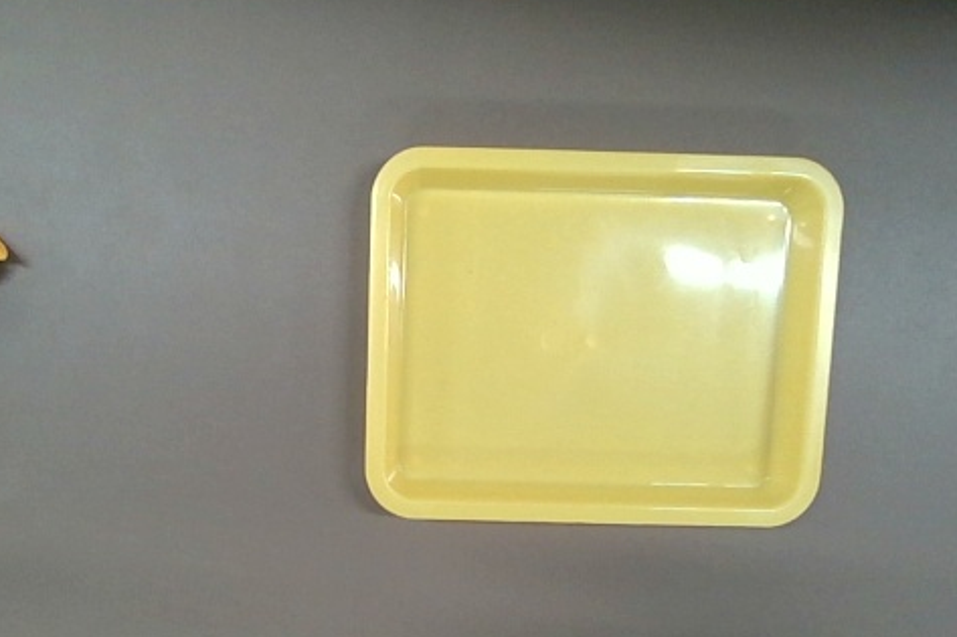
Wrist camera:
Input: Width of the yellow tray please. Give it in cm. Reply in plain English.
Output: The real width of the yellow tray is roughly 33.3 cm.
